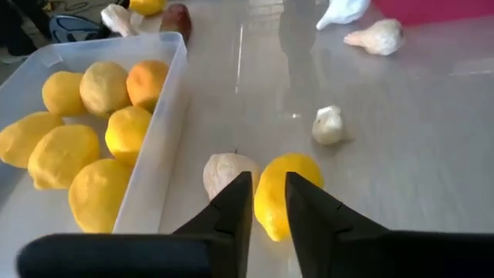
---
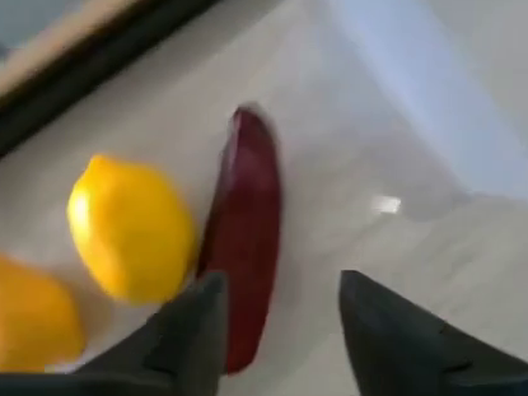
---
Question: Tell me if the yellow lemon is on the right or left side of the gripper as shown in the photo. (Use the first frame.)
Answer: left

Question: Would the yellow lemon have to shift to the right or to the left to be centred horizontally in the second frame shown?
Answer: right

